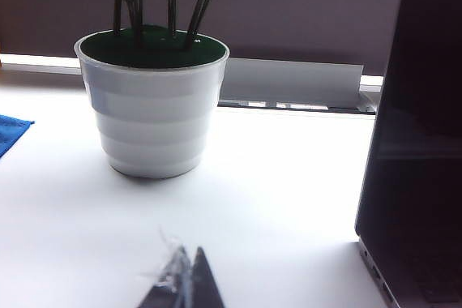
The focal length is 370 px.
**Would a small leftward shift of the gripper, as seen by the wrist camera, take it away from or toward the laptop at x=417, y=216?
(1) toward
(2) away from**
2

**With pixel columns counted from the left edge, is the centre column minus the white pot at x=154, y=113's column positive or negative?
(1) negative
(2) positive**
2

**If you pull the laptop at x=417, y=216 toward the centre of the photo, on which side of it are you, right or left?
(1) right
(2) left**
2

